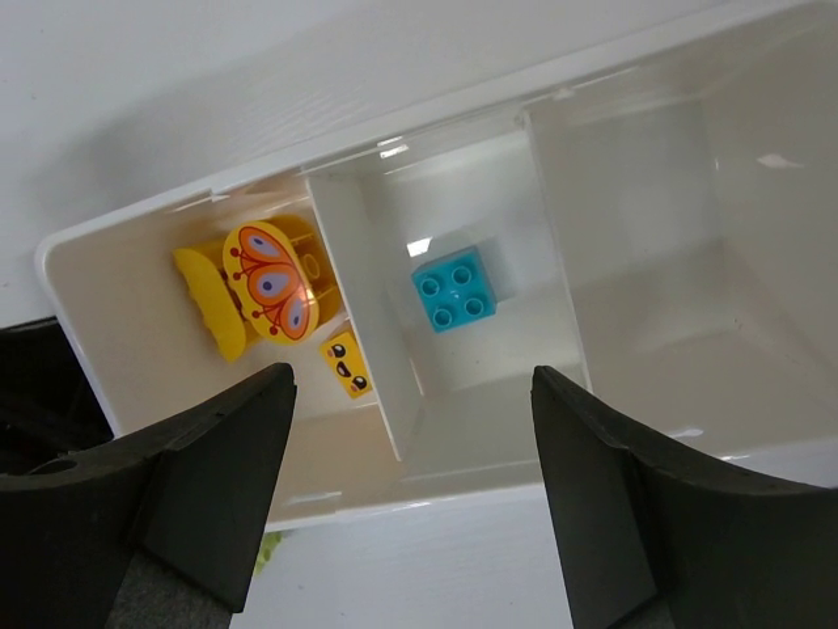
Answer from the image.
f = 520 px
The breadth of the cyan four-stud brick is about 0.032 meters.
